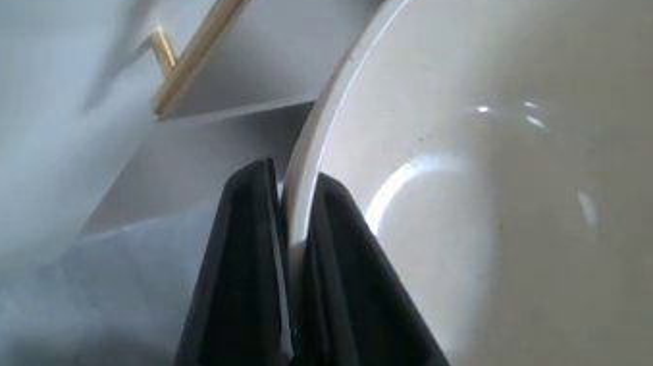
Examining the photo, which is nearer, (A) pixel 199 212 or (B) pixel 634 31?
(B) pixel 634 31

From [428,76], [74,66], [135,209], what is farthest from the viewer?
[135,209]

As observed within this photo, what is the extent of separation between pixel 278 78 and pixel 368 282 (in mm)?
492

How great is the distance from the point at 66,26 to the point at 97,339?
629 millimetres

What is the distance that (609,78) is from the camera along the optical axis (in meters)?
0.176

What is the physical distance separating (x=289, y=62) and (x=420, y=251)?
1.421 feet

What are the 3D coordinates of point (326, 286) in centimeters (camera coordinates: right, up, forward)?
(0.0, -1.5, 9.3)

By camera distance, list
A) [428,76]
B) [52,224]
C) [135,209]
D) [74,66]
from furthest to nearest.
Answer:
[135,209] > [52,224] > [74,66] > [428,76]

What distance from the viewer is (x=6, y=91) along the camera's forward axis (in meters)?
0.284

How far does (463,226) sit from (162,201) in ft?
2.073

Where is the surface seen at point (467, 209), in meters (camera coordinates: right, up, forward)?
(0.039, -0.007, 0.184)

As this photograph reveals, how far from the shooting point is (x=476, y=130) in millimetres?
182

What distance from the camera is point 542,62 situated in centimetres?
17.3

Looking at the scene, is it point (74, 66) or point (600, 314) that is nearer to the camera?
point (600, 314)

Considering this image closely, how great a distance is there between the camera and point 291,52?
23.30 inches

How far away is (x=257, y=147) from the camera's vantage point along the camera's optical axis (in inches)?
34.31

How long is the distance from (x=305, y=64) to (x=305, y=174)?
50.0 cm

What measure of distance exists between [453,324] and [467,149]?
49 mm

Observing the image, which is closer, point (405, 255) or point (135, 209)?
point (405, 255)

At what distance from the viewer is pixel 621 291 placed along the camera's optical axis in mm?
184

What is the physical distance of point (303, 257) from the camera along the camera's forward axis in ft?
0.338

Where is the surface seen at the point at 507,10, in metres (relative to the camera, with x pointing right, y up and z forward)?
(0.041, 0.040, 0.155)

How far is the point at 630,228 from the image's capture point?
18.5 cm
